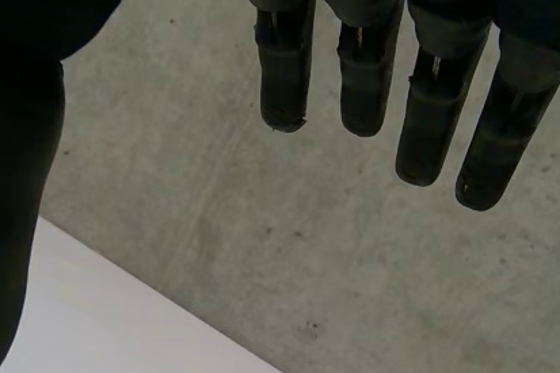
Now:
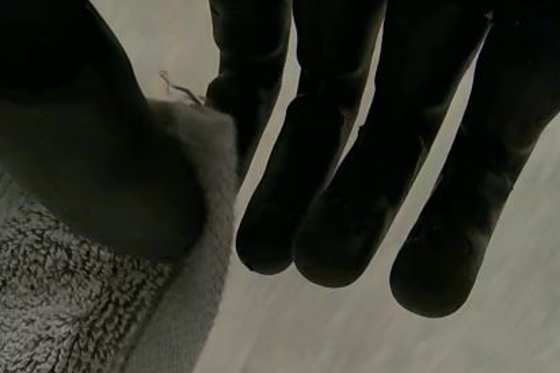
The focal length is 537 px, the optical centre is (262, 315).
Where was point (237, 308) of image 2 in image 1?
[196, 150]
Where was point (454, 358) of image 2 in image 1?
[427, 209]
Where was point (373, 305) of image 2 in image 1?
[345, 149]
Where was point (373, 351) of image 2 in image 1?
[342, 200]
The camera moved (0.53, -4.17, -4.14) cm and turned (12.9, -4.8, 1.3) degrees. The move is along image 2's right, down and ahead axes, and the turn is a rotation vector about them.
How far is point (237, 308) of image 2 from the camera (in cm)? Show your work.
Match in image 1: (196, 150)
Lens distortion: small
With the camera's turn undone = (196, 150) rotated by (-12.9, 4.8, -1.3) degrees = (241, 277)
Disparity in y = 277 - 308 = -31 px
Pixels from centre = 277 - 315 = -38 px
Depth = (focal length * move down - pixels from centre * move ahead) / disparity = (537 * (-4.17) - (-38) * (-4.14)) / (-31) = (-2239.29 - 157.32) / (-31) = -2396.61 / (-31) = 77.3 cm
